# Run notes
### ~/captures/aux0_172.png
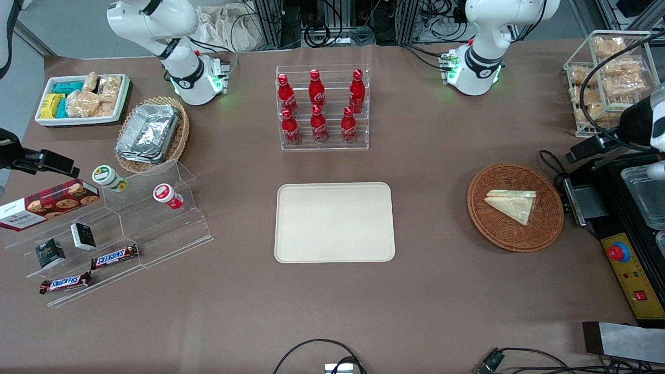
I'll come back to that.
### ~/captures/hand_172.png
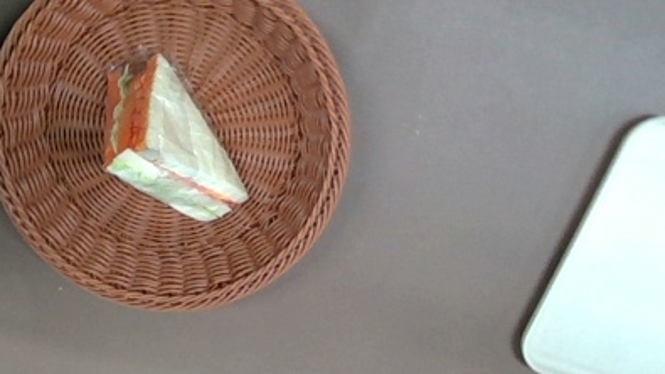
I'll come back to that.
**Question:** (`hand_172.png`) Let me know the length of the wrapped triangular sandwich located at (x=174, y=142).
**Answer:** 14 centimetres

